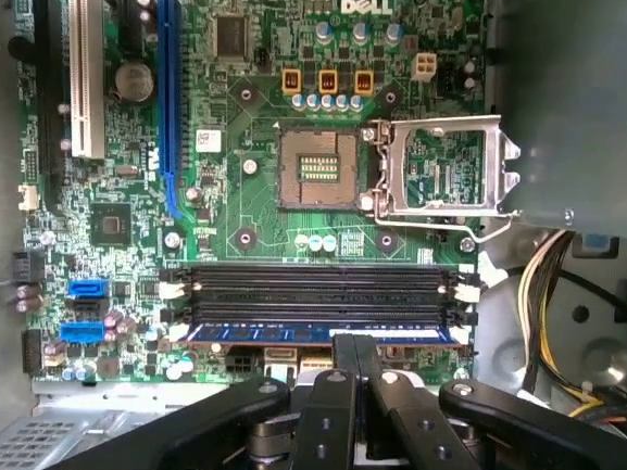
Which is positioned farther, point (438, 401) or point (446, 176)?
point (446, 176)

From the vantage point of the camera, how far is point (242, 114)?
0.224m

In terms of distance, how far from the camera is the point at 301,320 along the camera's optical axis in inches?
8.97

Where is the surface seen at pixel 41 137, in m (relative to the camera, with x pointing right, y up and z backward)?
(-0.137, 0.049, -0.218)

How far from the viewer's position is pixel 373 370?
12.8 centimetres

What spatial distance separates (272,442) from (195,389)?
15.7 centimetres

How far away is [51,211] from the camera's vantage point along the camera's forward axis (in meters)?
0.225

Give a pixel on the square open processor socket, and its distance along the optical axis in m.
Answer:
(320, 168), 0.225 m

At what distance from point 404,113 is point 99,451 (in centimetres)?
19.6

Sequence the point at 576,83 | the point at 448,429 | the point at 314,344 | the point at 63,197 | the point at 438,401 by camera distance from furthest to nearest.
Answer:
the point at 63,197 → the point at 314,344 → the point at 576,83 → the point at 438,401 → the point at 448,429

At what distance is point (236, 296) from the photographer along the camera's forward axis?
8.96 inches

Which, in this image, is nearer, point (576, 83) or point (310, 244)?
point (576, 83)

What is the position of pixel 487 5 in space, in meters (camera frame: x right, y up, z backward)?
(0.090, 0.119, -0.217)

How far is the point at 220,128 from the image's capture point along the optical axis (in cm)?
22.5

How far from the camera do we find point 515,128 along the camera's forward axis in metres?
0.206

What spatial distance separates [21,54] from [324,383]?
224 mm

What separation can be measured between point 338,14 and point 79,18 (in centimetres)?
12.7

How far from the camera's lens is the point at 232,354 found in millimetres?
225
